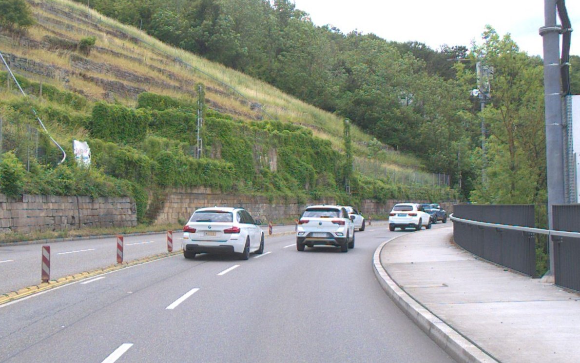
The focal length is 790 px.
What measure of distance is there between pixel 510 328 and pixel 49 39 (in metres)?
52.4

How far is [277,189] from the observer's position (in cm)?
6178

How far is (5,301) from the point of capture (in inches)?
466

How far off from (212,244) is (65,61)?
37114 millimetres

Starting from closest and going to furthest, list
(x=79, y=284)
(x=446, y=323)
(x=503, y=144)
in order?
(x=446, y=323) → (x=79, y=284) → (x=503, y=144)

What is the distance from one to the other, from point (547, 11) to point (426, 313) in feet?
21.7

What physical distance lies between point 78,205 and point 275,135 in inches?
1292

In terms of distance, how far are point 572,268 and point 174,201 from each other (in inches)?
1327

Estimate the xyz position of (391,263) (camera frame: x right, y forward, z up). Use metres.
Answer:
(2.52, 19.85, -1.94)

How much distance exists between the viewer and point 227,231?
21471mm

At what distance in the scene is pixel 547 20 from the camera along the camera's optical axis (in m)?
14.6

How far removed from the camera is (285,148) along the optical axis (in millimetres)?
66047

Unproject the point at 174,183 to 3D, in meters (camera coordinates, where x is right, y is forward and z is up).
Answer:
(-6.76, 45.56, -0.08)

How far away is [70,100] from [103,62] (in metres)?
18.0

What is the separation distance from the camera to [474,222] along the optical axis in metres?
20.5

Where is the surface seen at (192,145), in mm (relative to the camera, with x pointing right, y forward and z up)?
(-6869, 54914, 2438)

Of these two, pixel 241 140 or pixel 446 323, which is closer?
pixel 446 323

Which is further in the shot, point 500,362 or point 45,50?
point 45,50

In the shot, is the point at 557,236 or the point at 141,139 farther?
the point at 141,139

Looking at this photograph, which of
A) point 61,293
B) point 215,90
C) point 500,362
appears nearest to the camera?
point 500,362

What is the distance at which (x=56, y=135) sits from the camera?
38.8 meters

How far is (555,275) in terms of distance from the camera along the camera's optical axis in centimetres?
1401

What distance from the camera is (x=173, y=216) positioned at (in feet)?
146
